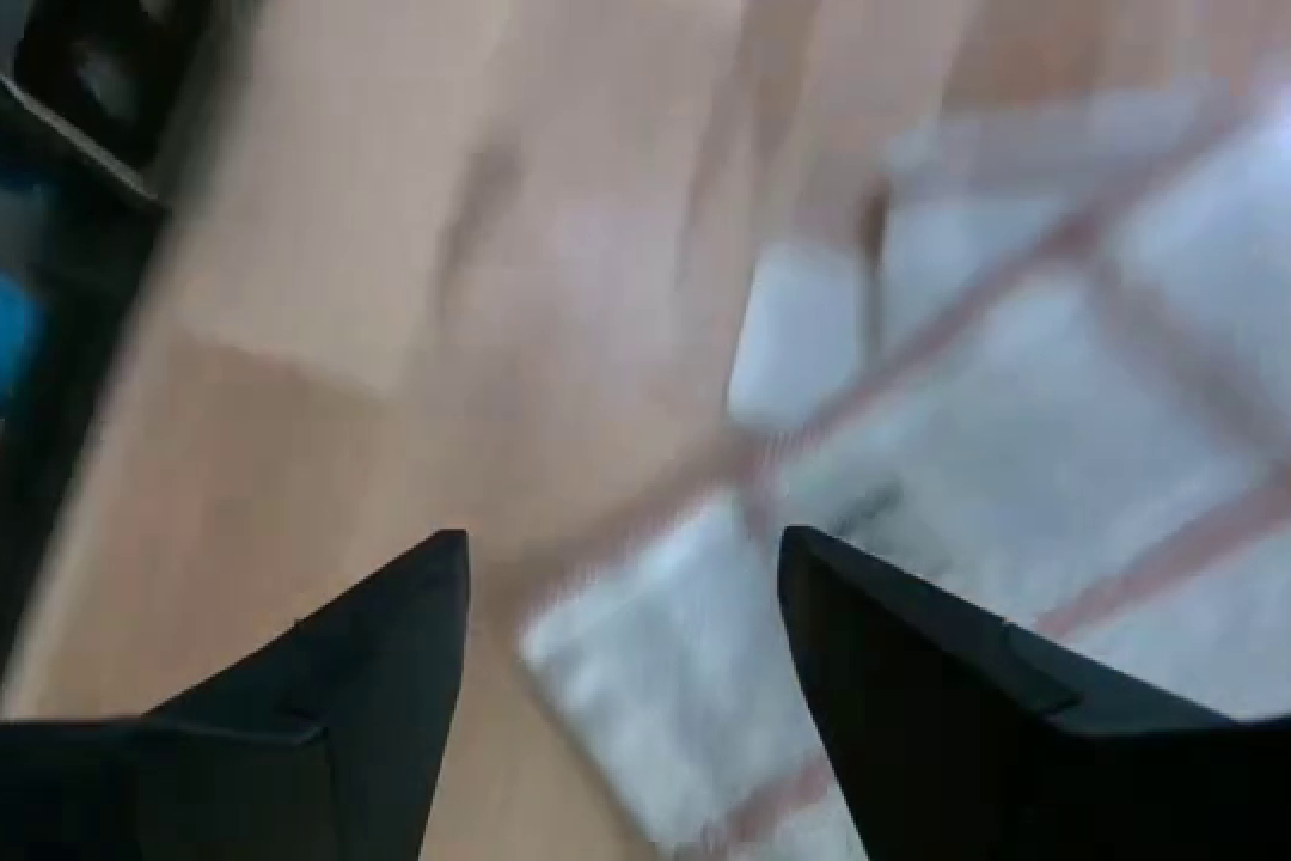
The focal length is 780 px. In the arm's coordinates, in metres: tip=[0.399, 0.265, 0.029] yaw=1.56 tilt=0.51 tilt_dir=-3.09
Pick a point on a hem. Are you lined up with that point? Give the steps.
Hem: pixel (680, 608)
Spot straight below the gripper: (621, 560)
Gap right in the image ≈ 0.010 m
Gap up in the image ≈ -0.008 m
Image right, in the arm's axes = (cos(yaw), sin(yaw)) = (cos(1.56), sin(1.56)) = (0.011, 1.000)
Image up, in the arm's axes = (-sin(yaw), cos(yaw)) = (-1.000, 0.011)
Move = gap right × image right + gap up × image up = 0.010 × (0.011, 1.000) + (-0.008) × (-1.000, 0.011) = (0.008, 0.010) m
New position = tip + move = (0.399, 0.265) + (0.008, 0.010) = (0.407, 0.275) m
Length of the move = √(0.008² + 0.010²) = 0.013 m
Lined up (within 0.02 m)? 0.013 < 0.02, so yes
